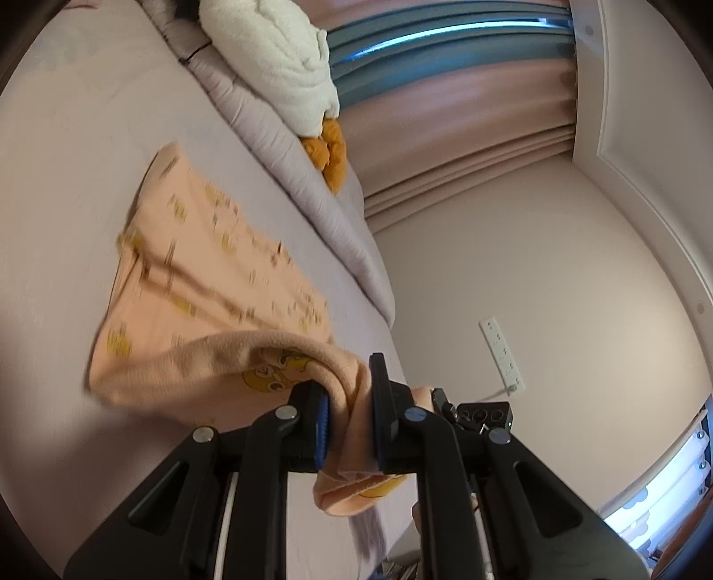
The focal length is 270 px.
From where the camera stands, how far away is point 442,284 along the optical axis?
1.485m

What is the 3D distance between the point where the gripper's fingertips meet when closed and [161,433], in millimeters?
137

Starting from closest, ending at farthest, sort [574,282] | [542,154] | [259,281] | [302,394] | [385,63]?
[302,394] < [259,281] < [385,63] < [574,282] < [542,154]

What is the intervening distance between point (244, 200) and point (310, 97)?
0.299 m

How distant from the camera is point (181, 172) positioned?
20.4cm

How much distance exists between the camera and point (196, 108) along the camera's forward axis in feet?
1.008

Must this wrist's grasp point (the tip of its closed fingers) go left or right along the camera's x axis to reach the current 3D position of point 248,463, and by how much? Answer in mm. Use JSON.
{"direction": "left", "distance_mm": 29}

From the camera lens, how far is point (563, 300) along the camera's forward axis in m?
1.220

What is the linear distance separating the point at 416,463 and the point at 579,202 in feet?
6.895

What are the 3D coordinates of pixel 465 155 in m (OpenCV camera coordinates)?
(0.689, -0.888, 1.445)

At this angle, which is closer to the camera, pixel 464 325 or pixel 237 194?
pixel 237 194

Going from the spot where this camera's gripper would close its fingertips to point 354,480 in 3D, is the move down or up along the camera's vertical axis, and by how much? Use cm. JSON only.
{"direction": "down", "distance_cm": 3.6}

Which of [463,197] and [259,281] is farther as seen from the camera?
[463,197]

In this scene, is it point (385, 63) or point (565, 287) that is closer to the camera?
point (385, 63)

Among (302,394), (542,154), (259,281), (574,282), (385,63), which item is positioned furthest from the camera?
(542,154)

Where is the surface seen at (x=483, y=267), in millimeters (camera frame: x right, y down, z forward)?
(731, -175, 1444)

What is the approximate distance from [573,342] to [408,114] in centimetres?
150.0

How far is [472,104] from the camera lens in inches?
45.56

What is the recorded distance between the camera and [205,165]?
0.302 m

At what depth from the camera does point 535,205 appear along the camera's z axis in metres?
1.453

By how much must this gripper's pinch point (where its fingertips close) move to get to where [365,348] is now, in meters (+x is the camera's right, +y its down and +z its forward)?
(0.028, 0.093, 0.567)

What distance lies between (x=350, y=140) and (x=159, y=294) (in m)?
1.395

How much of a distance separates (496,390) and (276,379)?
1.367 m

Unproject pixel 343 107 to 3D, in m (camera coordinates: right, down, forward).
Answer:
(-0.057, -0.940, 1.118)

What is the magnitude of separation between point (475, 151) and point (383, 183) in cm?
64.1

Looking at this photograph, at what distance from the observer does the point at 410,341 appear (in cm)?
142.8

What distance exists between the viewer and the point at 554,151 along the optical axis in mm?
1417
